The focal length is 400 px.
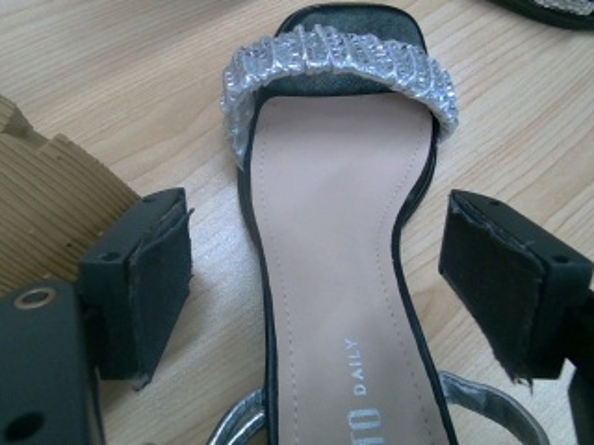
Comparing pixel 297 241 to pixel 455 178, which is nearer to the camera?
pixel 297 241

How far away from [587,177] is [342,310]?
15.2 centimetres

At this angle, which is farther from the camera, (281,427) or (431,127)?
(431,127)

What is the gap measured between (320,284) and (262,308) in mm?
37

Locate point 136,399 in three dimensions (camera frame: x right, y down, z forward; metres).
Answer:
(-0.059, 0.065, 0.146)

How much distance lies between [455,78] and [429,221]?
82 millimetres

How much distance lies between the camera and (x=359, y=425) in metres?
0.11

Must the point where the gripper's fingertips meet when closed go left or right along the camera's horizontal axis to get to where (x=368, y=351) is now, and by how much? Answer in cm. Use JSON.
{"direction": "right", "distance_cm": 1.8}

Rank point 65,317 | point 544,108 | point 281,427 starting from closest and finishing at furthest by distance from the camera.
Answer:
point 65,317, point 281,427, point 544,108

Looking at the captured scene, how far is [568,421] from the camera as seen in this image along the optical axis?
0.521 ft

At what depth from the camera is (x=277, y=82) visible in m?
0.17

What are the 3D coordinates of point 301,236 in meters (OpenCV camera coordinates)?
(0.002, 0.005, 0.148)

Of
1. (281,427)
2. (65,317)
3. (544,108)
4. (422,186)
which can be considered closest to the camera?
(65,317)

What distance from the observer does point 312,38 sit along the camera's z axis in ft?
0.49

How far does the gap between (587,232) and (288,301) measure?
14.9 centimetres

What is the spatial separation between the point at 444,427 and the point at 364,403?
0.02 metres

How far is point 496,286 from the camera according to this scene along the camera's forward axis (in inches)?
3.34

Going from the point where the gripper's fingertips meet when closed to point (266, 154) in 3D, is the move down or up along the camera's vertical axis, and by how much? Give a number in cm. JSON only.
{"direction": "up", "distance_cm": 2.3}

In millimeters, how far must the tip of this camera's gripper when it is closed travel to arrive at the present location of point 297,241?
40

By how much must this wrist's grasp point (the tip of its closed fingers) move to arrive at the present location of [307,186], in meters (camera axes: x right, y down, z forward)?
(0.001, -0.010, 0.052)

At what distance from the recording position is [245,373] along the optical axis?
0.15 m

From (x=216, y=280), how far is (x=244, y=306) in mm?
15

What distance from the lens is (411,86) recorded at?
0.504 ft

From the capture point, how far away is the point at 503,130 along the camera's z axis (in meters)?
0.20

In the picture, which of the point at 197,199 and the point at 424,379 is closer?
the point at 424,379

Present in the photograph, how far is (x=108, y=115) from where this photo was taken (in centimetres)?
18.1

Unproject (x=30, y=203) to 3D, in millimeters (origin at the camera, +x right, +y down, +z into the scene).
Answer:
(-57, -4, 84)
